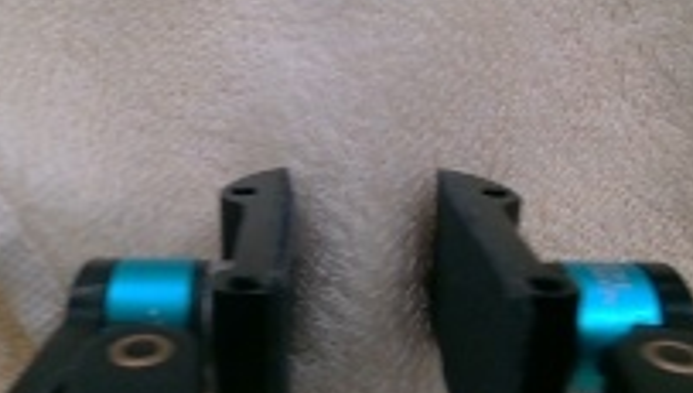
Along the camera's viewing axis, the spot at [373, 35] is 0.139 m out.
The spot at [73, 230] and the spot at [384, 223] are 0.050 m apart.
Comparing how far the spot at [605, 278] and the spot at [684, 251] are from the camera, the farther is the spot at [684, 251].
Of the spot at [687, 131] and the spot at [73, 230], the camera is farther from the spot at [687, 131].
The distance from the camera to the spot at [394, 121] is 0.131 m.
